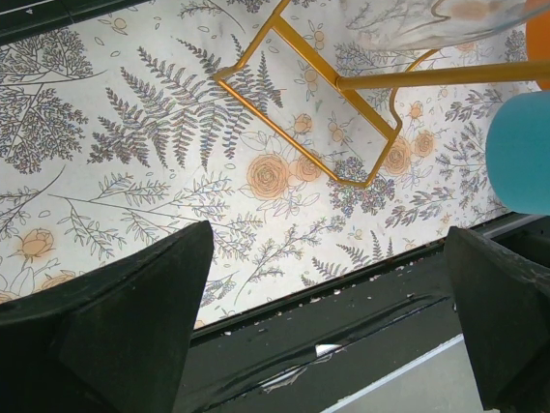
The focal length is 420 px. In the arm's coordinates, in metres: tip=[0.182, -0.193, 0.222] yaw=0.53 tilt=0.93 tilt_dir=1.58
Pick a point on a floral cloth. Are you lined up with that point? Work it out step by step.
Floral cloth: pixel (93, 147)
Where the gripper would land if it went straight down: (181, 185)
Gap right in the picture ≈ -0.060 m
Gap up in the picture ≈ 0.030 m
Picture right, in the arm's axes = (cos(yaw), sin(yaw)) = (cos(0.53), sin(0.53)) = (0.863, 0.506)
Picture up, in the arm's axes = (-sin(yaw), cos(yaw)) = (-0.506, 0.863)
Move = gap right * picture right + gap up * picture up = -0.060 * (0.863, 0.506) + 0.030 * (-0.506, 0.863) = (-0.067, -0.004) m
Goal = tip + move = (0.182, -0.193) + (-0.067, -0.004) = (0.115, -0.197) m
Length of the move = sqrt((-0.067)^2 + (-0.004)^2) = 0.067 m
Lined up (within 0.02 m)? 0.067 >= 0.02, so no
